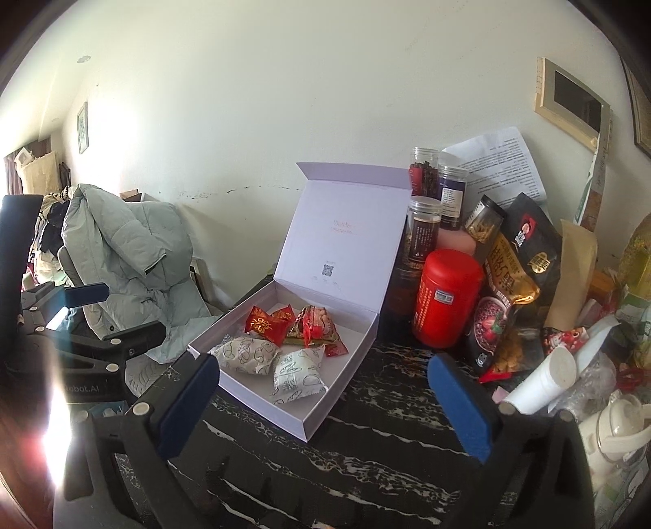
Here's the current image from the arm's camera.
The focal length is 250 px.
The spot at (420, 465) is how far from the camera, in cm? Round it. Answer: Looks like 23 centimeters.
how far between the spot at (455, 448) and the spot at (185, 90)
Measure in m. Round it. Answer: It comes to 1.15 meters.
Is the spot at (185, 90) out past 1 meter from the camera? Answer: No
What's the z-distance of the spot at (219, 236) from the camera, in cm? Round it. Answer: That's 82 centimeters.
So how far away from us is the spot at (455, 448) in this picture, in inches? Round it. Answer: The camera is 10 inches from the spot at (455, 448).
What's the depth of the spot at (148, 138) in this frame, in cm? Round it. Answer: That's 74 centimeters.
